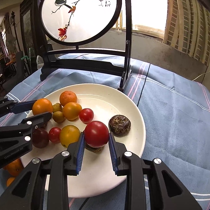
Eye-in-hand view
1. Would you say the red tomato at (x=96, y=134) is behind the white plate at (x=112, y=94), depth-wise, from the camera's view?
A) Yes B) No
B
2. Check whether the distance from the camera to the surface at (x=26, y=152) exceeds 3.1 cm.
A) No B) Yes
B
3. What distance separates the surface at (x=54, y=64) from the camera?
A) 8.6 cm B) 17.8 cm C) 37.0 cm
C
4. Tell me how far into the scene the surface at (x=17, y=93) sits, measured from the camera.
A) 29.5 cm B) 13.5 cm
A
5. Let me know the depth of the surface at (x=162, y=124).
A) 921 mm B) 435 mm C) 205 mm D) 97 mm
C
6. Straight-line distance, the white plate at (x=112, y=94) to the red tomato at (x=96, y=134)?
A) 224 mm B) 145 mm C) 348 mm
B
